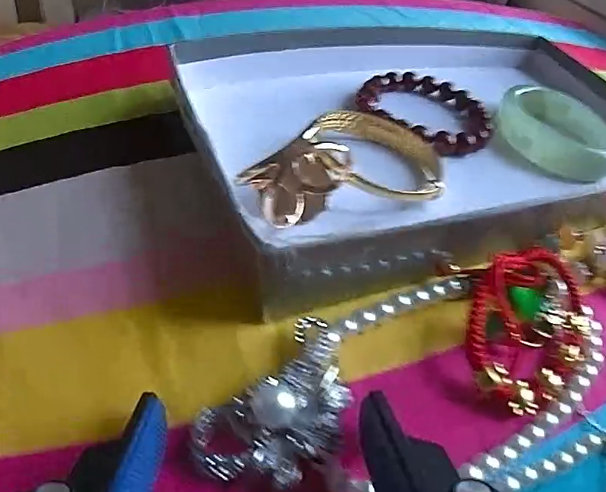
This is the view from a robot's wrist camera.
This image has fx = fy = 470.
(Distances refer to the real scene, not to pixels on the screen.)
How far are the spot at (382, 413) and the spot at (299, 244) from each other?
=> Estimated: 5.2 cm.
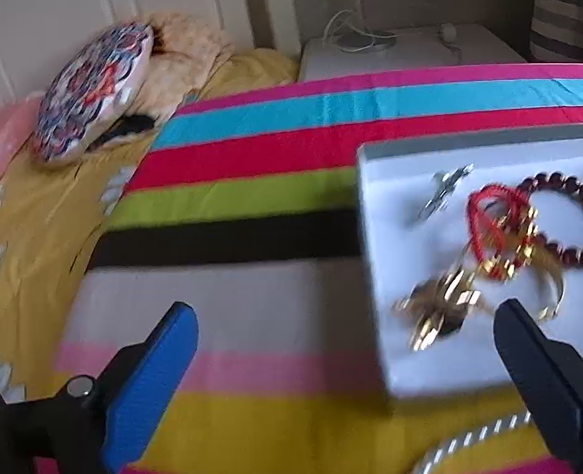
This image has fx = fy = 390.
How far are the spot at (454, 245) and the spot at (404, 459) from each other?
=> Estimated: 12.4 cm.
